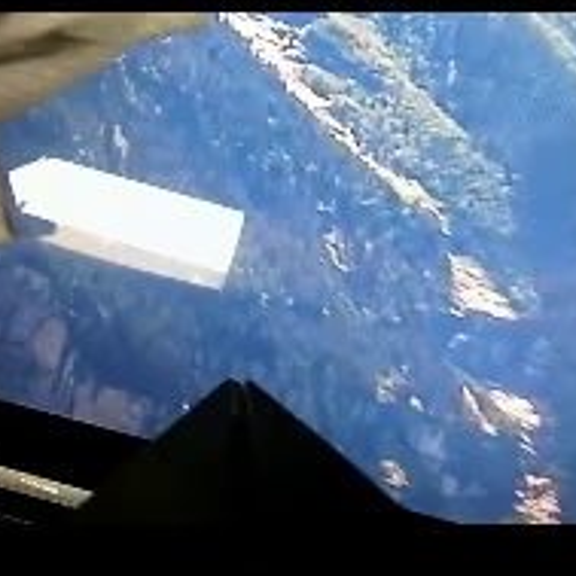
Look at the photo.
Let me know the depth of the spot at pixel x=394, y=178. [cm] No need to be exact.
about 34 centimetres
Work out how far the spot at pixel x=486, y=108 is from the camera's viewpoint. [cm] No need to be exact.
about 33 centimetres
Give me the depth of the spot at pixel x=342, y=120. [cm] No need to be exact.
about 34 centimetres
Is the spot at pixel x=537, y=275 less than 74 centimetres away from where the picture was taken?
yes
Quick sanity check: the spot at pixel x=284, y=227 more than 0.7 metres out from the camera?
no
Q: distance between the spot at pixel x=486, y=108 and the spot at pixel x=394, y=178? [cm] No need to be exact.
about 5 centimetres
